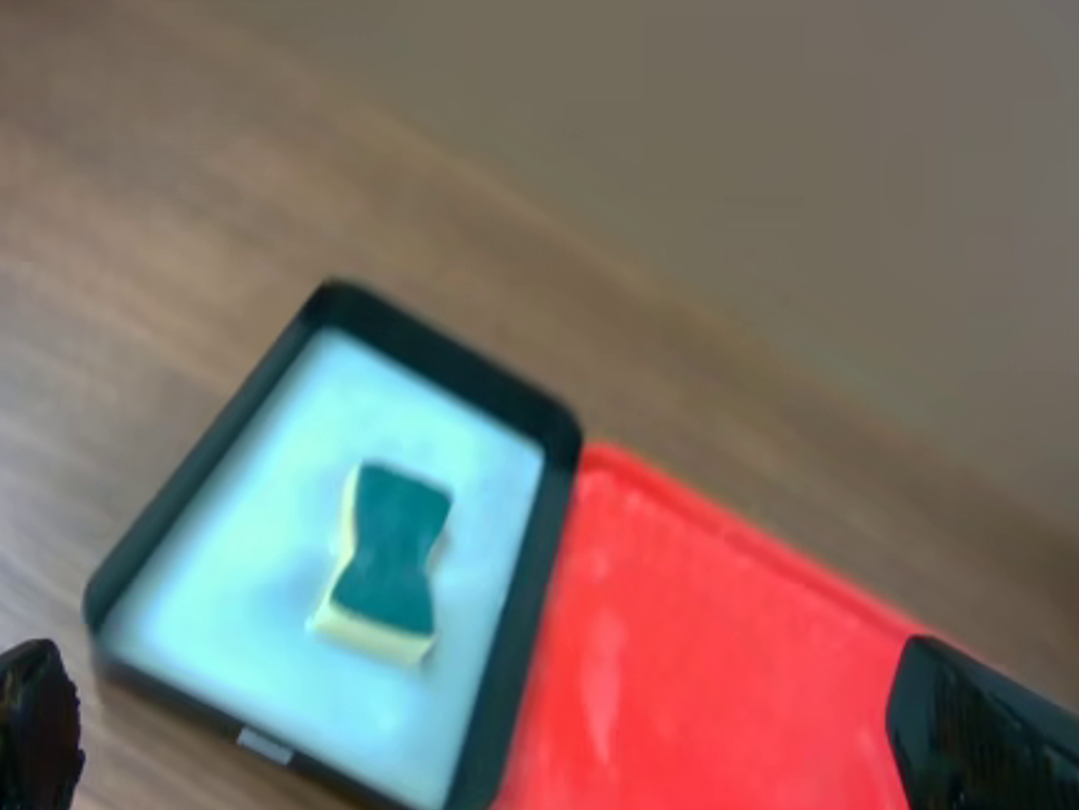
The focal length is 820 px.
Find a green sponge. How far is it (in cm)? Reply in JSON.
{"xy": [373, 615], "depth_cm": 37.7}
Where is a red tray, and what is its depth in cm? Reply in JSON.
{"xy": [715, 665], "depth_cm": 49.0}
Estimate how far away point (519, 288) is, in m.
0.649
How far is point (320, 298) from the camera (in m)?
0.490
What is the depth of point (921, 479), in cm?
74.8
